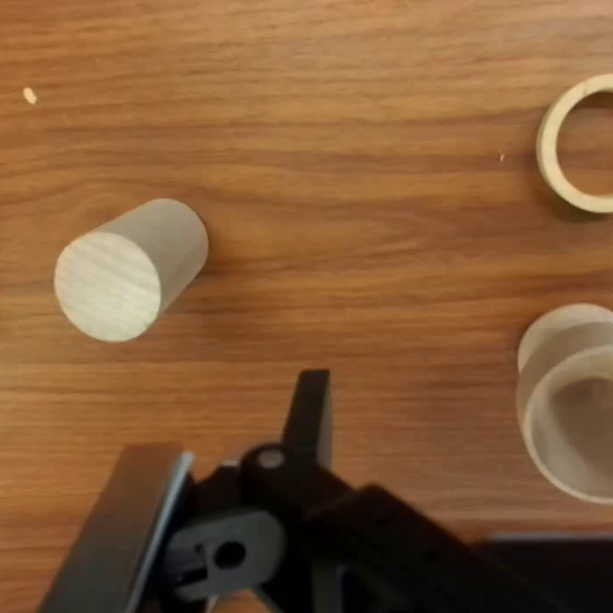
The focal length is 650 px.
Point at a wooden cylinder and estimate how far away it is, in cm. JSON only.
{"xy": [130, 263], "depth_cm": 18.2}
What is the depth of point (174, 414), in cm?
26.7
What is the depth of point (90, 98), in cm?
24.0
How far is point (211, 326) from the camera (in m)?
0.26
